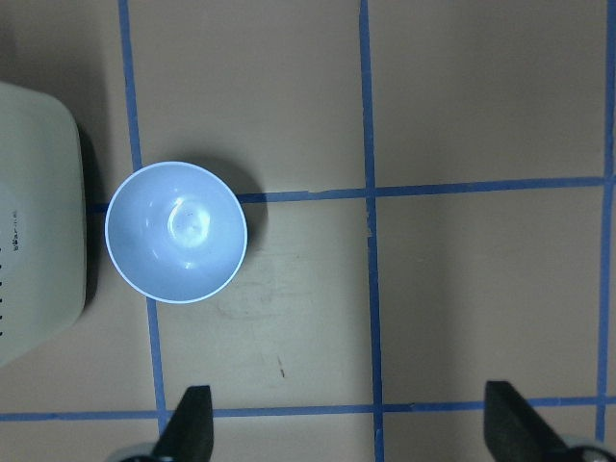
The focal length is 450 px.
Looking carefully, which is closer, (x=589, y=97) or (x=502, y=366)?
(x=589, y=97)

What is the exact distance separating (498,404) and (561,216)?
1.258 feet

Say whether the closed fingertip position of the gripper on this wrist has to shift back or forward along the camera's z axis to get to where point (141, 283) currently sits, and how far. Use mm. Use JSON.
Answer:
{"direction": "forward", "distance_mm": 266}

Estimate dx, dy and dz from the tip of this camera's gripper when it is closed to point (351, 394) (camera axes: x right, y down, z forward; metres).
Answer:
(0.032, 0.118, 0.326)

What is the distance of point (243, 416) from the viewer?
1.624ft

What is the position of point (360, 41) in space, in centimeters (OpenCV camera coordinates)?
(4.9, -18.9, 44.1)

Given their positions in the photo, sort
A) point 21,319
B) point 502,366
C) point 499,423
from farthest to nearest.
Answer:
point 502,366, point 21,319, point 499,423

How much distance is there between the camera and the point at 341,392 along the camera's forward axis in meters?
0.49

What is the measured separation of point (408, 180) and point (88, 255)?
1.145 feet

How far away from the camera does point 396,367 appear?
18.93 inches

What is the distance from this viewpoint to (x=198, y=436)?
12.9cm

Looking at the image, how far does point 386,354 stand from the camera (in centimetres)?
48.0

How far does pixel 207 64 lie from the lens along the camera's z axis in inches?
17.69

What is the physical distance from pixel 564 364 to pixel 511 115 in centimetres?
26.8

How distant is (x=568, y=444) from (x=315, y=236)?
1.176ft

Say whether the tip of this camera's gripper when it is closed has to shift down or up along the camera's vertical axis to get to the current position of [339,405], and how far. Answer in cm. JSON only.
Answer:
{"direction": "down", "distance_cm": 13.2}

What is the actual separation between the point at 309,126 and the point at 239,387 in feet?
0.95

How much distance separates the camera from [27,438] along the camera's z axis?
507 mm

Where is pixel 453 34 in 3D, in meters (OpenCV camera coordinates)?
(0.140, -0.195, 0.437)

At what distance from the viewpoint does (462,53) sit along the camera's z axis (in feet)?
1.44

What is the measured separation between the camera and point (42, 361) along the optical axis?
49.4 cm

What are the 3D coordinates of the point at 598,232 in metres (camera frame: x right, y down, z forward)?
(0.294, 0.000, 0.455)

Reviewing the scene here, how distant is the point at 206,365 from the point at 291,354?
0.09 m

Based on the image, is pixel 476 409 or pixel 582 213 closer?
pixel 582 213

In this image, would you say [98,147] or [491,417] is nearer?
[491,417]

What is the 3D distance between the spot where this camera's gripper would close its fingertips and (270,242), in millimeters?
319

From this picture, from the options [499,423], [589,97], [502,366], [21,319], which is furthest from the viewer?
[502,366]
